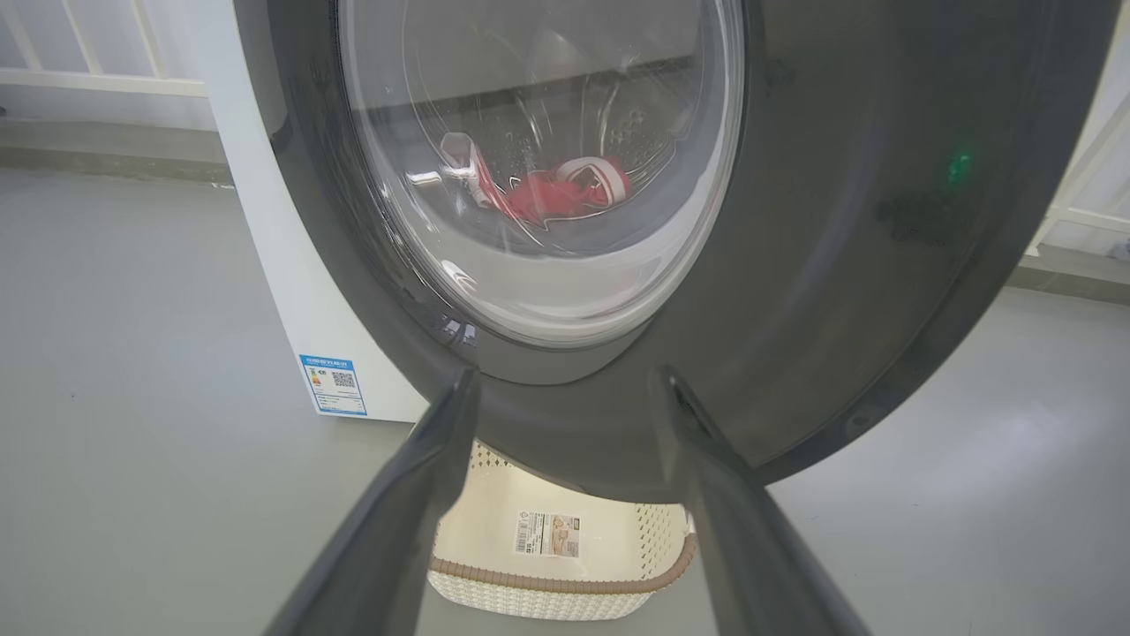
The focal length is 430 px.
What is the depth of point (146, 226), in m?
1.00
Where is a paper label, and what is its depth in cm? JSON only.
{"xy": [547, 535], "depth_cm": 54.8}
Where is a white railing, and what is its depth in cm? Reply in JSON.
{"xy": [154, 85], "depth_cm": 106.0}
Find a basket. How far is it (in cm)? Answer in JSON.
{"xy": [618, 557], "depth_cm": 53.4}
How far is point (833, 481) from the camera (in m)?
0.67
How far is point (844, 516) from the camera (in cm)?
62.7
